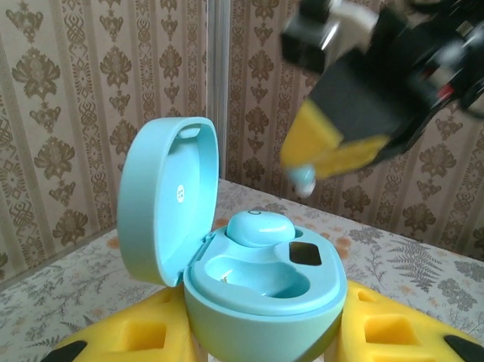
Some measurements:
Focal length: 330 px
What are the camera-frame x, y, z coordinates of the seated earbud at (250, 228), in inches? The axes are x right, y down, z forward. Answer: (-0.1, 0.5, 3.8)
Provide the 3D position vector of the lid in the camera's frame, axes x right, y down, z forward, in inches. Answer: (-1.0, 0.4, 3.9)
